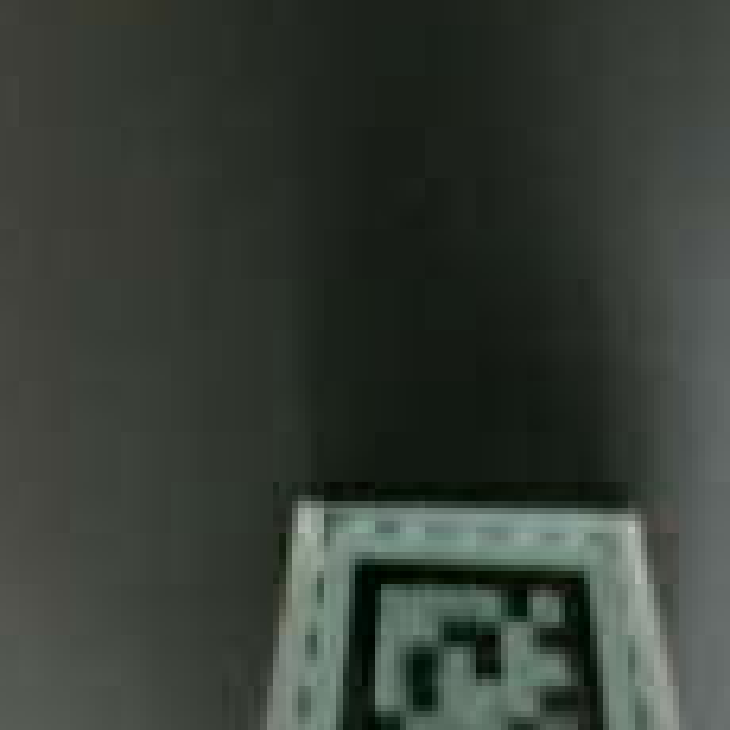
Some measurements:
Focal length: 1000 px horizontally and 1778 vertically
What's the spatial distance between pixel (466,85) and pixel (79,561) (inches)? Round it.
Around 2 in, point to point.
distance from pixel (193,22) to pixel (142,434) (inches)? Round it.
Somewhere around 1 in.
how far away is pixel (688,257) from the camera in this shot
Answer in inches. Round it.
I'd estimate 4 in.
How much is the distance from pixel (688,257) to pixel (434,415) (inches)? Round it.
They're about 1 in apart.
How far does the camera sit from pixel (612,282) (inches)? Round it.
About 4 in from the camera.
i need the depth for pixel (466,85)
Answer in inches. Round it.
It's roughly 4 in from the lens.
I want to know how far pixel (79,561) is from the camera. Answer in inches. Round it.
The camera is 4 in from pixel (79,561).
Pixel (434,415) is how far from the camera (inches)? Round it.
About 4 in.
